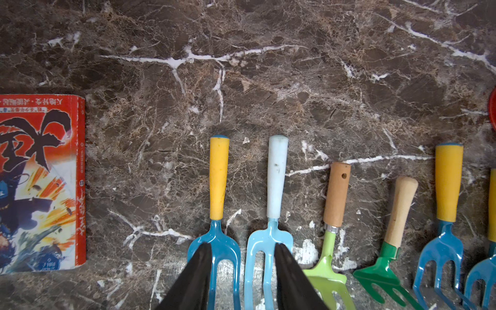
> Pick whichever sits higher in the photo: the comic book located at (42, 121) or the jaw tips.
In the photo, the comic book located at (42, 121) appears higher than the jaw tips.
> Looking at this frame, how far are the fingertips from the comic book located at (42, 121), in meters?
0.292 m, roughly.
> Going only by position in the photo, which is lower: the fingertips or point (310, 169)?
The fingertips are lower in the photo.
